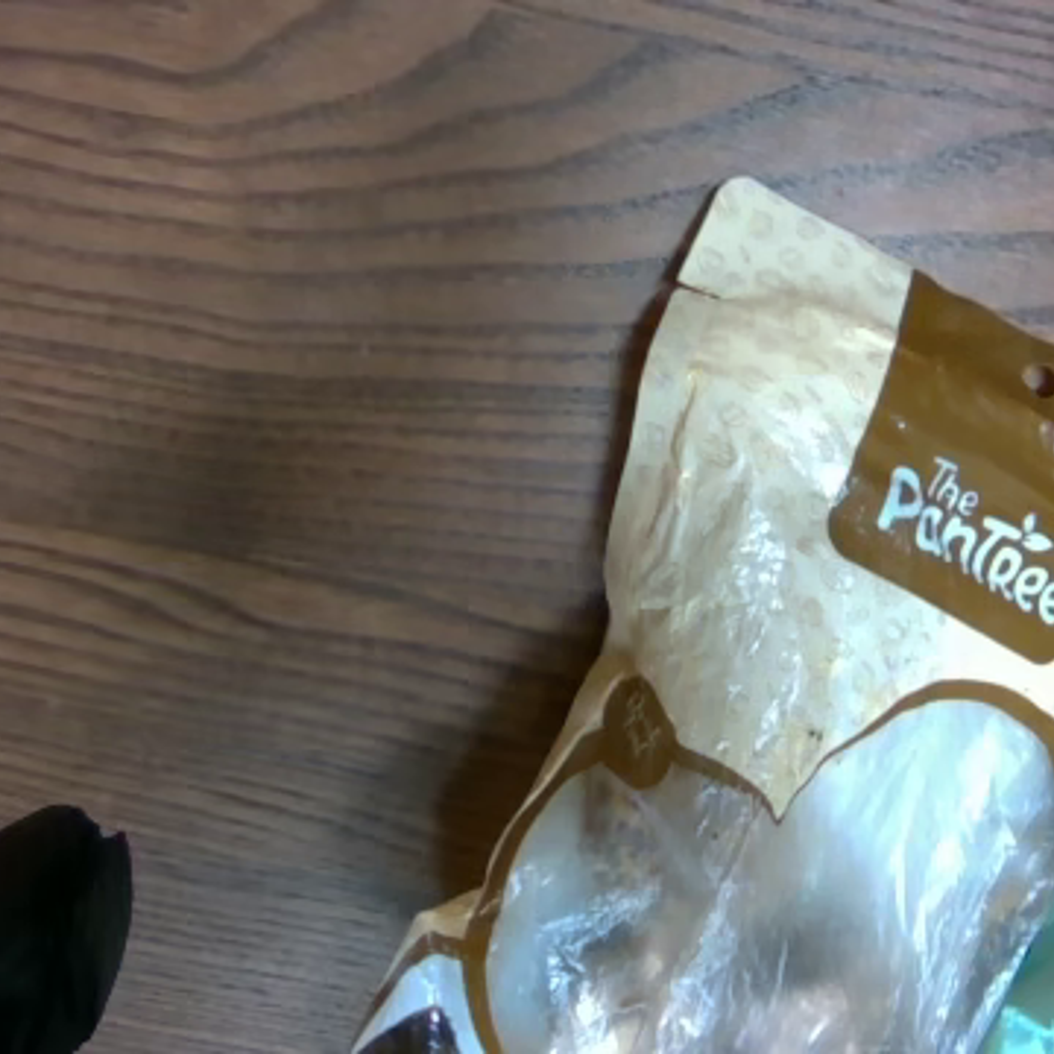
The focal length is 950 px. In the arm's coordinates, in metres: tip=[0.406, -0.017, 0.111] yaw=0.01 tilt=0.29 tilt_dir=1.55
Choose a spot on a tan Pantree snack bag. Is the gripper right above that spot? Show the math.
Tan Pantree snack bag: at (935, 516)
Spot straight below the gripper: (557, 595)
Error right in the picture ≈ 0.072 m
Error up in the picture ≈ 0.022 m
Picture right, in the arm's axes = (cos(yaw), sin(yaw)) = (cos(0.01), sin(0.01)) = (1.000, 0.010)
Picture up, in the arm's axes = (-sin(yaw), cos(yaw)) = (-0.010, 1.000)
Move = error right × picture right + error up × picture up = 0.072 × (1.000, 0.010) + 0.022 × (-0.010, 1.000) = (0.072, 0.023) m
New position = tip + move = (0.406, -0.017) + (0.072, 0.023) = (0.478, 0.006) m
Distance to move = √(0.072² + 0.023²) = 0.076 m
Lined up (within 0.02 m)? 0.076 ≥ 0.02, so no
